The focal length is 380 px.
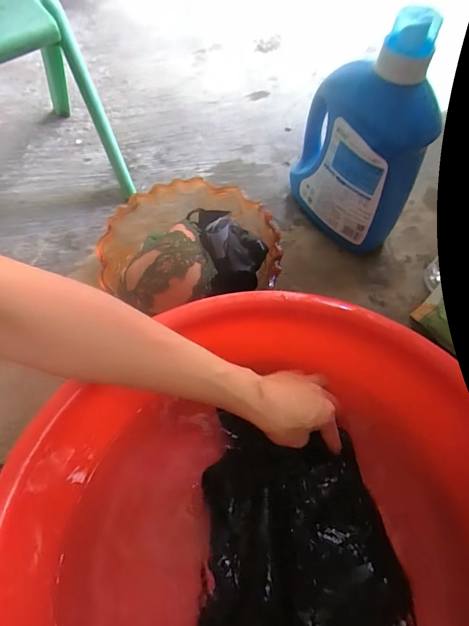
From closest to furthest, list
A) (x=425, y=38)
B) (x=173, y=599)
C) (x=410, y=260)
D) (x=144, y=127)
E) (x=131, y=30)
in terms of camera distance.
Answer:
(x=173, y=599) → (x=425, y=38) → (x=410, y=260) → (x=144, y=127) → (x=131, y=30)

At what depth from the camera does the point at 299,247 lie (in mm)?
630

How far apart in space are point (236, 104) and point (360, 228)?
17.44 inches

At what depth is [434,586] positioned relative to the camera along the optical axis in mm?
363

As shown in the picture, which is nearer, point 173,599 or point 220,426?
point 173,599

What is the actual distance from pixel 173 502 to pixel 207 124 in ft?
2.266

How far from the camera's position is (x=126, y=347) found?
0.292 meters

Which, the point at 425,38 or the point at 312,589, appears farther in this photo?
the point at 425,38

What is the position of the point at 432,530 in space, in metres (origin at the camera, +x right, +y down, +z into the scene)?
(0.197, 0.217, 0.376)

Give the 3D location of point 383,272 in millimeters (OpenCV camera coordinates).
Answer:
(238, -64, 598)

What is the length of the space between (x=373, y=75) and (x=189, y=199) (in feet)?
0.996

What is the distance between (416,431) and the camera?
0.391m

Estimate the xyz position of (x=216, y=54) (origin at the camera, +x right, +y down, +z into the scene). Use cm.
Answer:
(-4.4, -63.1, 91.4)

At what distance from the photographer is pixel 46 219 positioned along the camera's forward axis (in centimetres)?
65.9

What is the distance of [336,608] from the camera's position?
1.133 ft

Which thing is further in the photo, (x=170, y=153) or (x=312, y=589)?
(x=170, y=153)

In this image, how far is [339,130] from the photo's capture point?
0.500 metres

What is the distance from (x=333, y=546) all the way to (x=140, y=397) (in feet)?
0.844

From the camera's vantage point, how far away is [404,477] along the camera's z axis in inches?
15.63

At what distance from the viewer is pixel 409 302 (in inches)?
22.69

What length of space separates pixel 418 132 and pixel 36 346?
47.4cm

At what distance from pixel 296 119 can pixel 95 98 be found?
0.398 meters

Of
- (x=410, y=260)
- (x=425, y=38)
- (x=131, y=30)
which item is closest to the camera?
(x=425, y=38)
